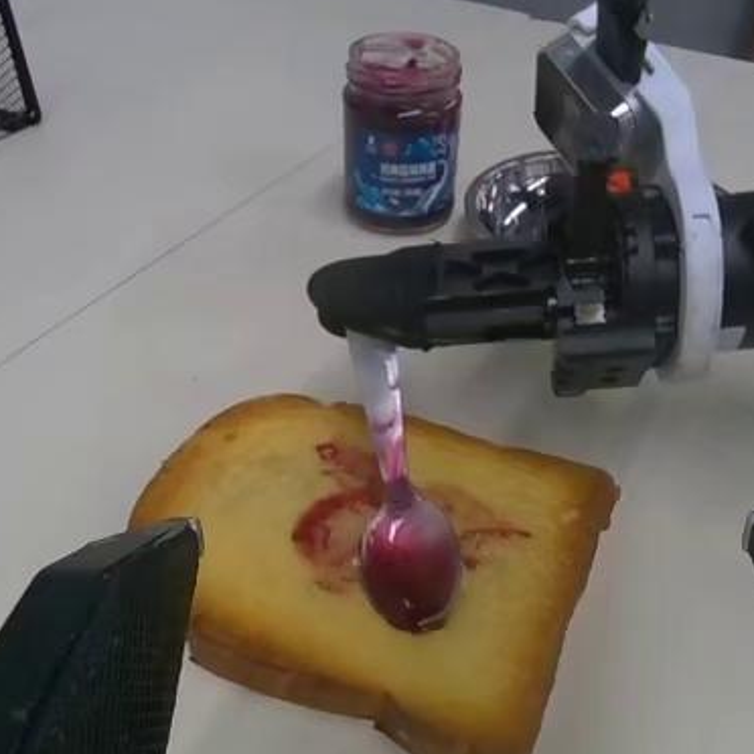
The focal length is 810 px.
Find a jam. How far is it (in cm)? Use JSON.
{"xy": [404, 73], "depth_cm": 35.2}
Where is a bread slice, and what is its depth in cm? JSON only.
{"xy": [278, 479], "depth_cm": 24.7}
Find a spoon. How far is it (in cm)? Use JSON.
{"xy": [408, 550], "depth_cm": 20.9}
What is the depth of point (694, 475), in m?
0.290
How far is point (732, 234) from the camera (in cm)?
22.1
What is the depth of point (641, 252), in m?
0.220
